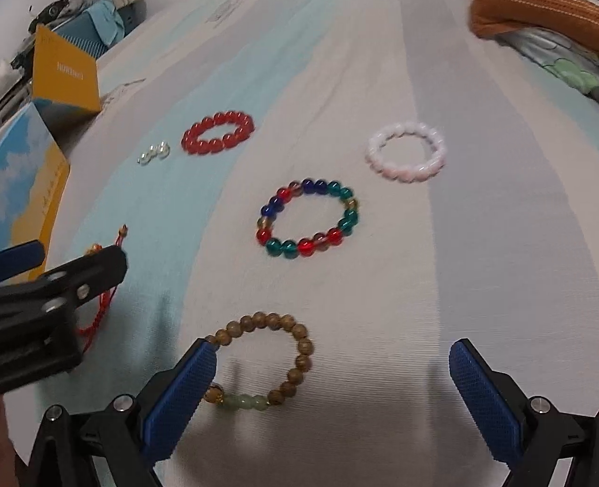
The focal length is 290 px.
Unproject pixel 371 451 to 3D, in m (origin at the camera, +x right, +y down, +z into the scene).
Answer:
(0.032, 0.101, 0.112)

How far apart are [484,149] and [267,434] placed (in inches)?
11.07

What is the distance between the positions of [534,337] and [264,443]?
0.167m

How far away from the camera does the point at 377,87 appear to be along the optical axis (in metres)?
0.298

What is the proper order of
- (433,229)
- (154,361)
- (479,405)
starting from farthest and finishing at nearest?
(433,229)
(154,361)
(479,405)

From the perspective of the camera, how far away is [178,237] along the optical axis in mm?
197

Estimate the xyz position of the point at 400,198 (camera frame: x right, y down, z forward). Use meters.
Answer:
(0.070, -0.032, 0.192)

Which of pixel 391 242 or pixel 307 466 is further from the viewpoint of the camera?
pixel 391 242

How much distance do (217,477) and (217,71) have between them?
0.481m

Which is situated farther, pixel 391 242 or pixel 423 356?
pixel 391 242

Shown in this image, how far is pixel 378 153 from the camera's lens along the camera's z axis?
0.698 ft

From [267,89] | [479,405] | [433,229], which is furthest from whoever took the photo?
[267,89]

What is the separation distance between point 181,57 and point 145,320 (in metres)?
0.563

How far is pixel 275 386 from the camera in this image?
5.32 inches

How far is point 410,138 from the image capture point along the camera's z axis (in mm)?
228

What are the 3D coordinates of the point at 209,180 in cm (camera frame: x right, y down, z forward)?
(-7.5, -5.2, 22.7)

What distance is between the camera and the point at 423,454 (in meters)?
0.106

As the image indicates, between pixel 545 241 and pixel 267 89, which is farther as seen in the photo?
pixel 267 89

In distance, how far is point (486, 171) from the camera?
202 mm

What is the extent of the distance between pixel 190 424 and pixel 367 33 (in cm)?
62.3

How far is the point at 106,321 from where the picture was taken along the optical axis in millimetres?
167

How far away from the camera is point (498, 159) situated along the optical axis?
0.691ft

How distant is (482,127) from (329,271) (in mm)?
232
